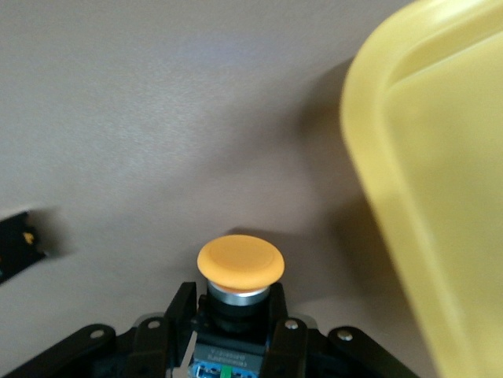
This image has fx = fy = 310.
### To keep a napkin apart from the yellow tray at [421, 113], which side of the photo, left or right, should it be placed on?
left

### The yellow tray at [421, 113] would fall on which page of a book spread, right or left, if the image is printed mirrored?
left

